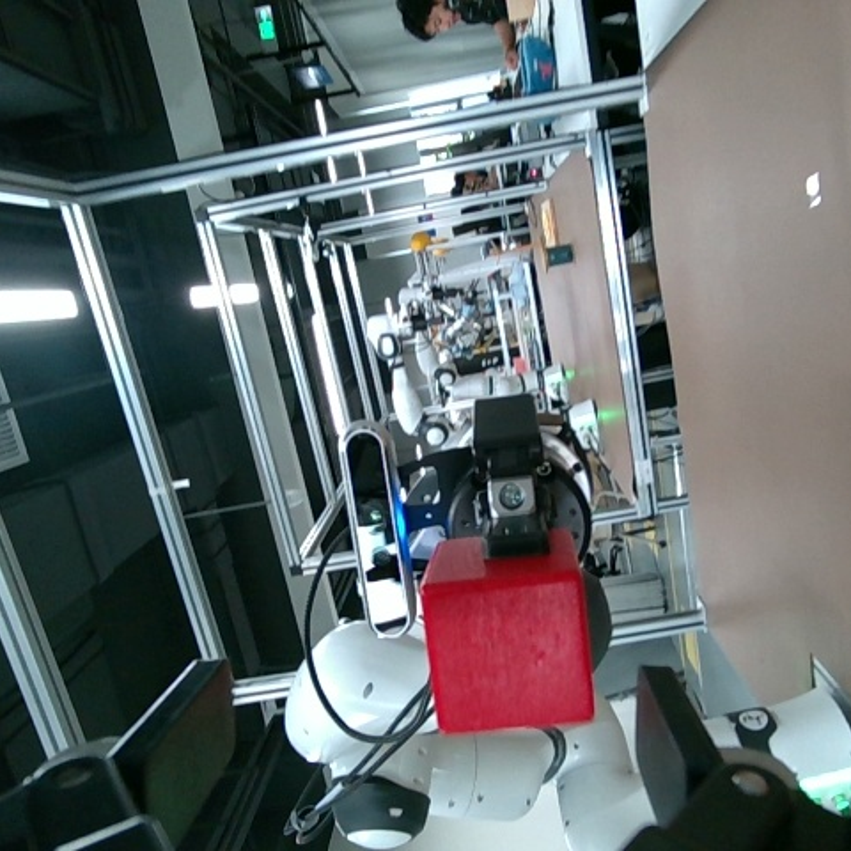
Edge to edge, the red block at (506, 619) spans 51mm.
